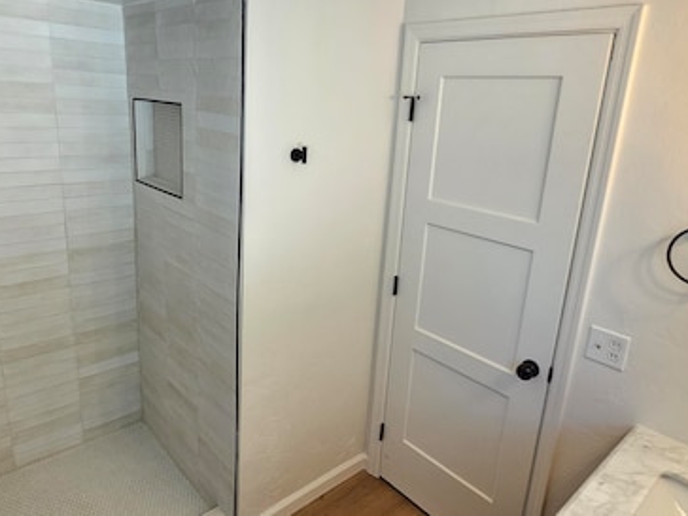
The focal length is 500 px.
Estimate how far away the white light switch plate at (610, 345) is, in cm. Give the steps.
Opposite edges: (586, 342), (628, 354)
Physical span ~ 13.6 cm
Apparent span = sqrt((628 - 586)**2 + (354 - 342)**2) = 44 px
Distance = focal length * physical span / apparent span = 500 * 13.6 / 44 = 154.5 cm
